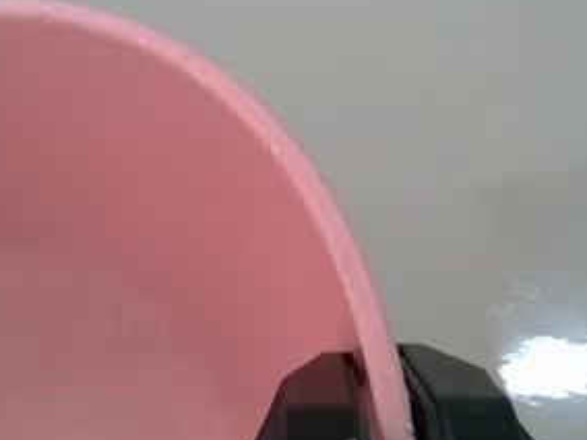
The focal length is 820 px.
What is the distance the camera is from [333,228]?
0.082 meters

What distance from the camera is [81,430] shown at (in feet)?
0.429

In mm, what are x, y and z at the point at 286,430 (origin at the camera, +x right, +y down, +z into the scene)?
(-1, 19, 70)

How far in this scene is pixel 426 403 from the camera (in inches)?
2.88

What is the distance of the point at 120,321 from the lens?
13.2cm

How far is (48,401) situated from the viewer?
134 mm

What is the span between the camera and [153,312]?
0.424 feet

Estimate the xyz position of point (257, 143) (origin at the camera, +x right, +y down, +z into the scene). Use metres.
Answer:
(-0.004, -0.008, 0.086)

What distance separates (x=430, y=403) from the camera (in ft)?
0.239

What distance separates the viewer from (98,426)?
0.427 feet

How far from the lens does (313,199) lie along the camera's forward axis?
83 mm
